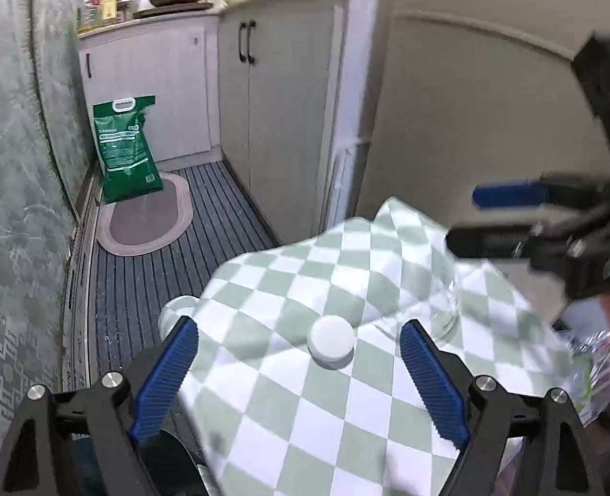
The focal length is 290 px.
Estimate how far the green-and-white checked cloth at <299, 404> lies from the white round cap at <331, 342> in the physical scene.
~4.5 centimeters

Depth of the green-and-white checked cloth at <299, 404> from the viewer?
~15.9 centimeters

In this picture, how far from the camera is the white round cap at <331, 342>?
~18.3 centimeters

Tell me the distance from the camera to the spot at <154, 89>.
~95.9 centimeters

